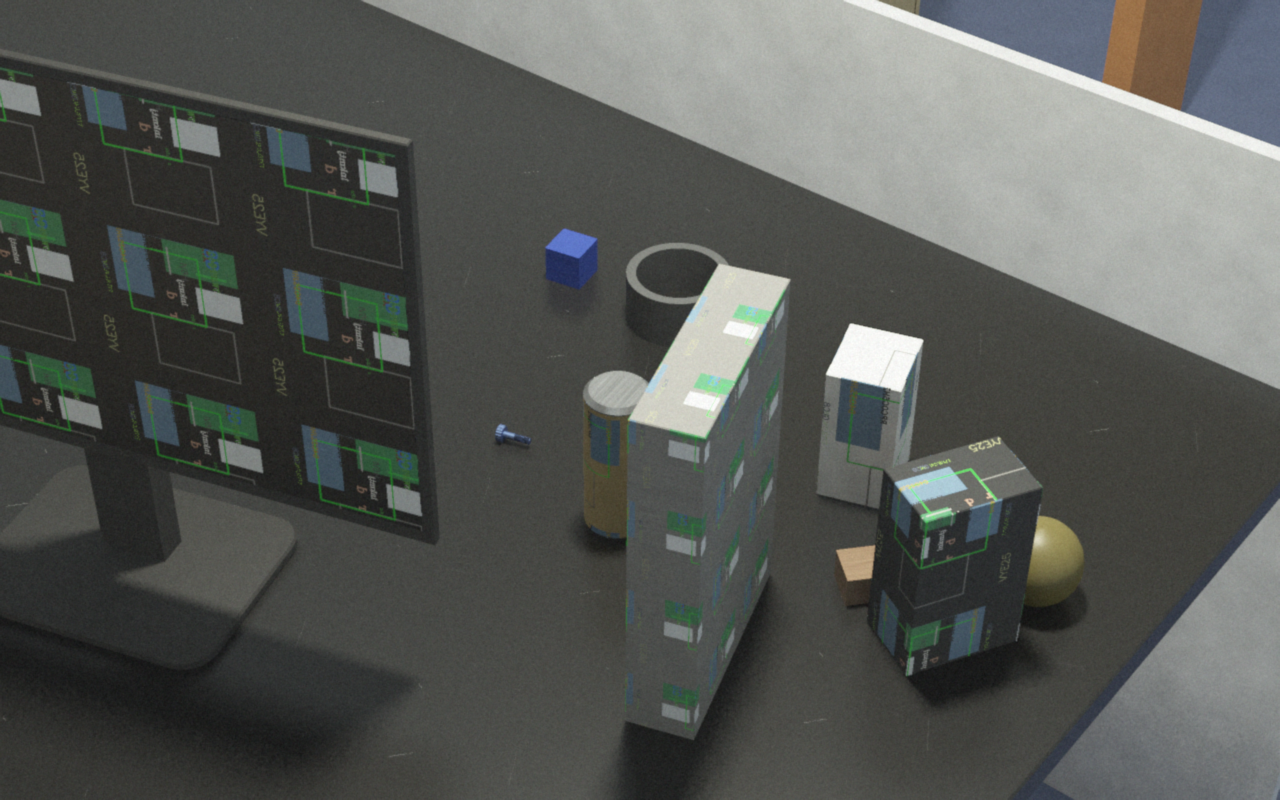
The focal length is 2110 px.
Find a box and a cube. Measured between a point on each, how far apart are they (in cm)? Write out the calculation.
Box: pixel (867, 413), depth ≈ 164.3 cm
Cube: pixel (571, 259), depth ≈ 191.1 cm
Difference across the image ≈ 27.7 cm
Depth difference = 191.1 - 164.3 = 26.8 cm
Total distance = √(difference across the image² + depth difference²) = √(27.7² + 26.8²) = 38.5 cm
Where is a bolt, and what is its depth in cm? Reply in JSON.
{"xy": [509, 435], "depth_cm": 175.1}
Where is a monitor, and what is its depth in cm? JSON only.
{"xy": [199, 348], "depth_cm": 145.4}
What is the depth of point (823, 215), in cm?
202.7
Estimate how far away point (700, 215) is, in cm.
202.4
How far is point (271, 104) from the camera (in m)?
2.175
